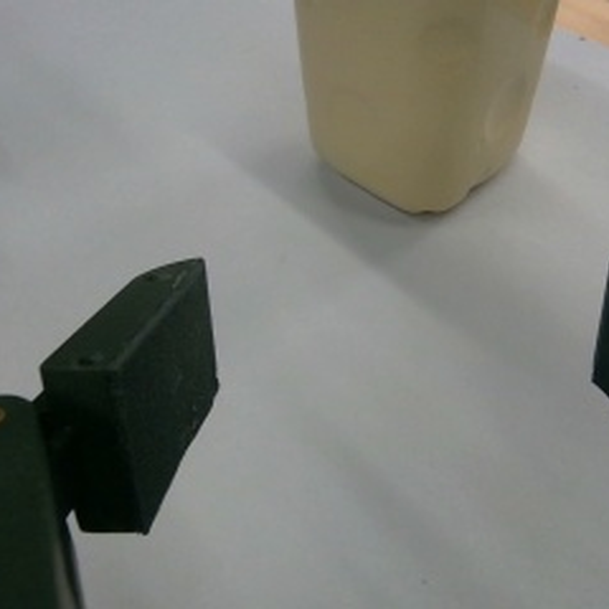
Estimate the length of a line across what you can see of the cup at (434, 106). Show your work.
Actual size ≈ 9.5 cm
Edges: (308, 106), (531, 106)
Apparent size = 531 - 308 = 223 px
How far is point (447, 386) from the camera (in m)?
0.200
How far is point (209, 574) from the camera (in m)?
0.162
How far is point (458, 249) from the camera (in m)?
0.239
